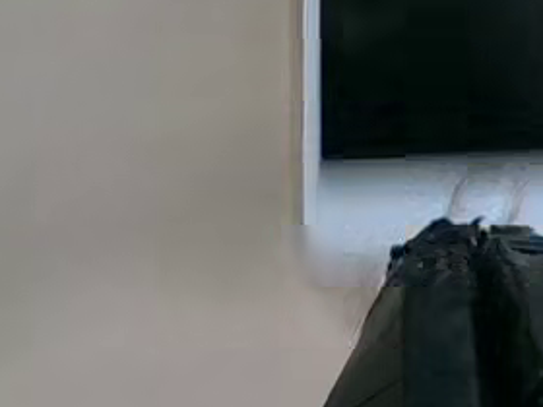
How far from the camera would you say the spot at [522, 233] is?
Approximately 87 millimetres

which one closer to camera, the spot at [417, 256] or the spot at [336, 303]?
The spot at [417, 256]

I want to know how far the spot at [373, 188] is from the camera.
Approximately 140 millimetres

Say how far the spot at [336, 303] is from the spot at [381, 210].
Approximately 19 millimetres

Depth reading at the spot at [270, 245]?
Approximately 145 millimetres

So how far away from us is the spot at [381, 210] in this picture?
Approximately 138 millimetres

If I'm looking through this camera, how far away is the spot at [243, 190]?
Approximately 150 millimetres

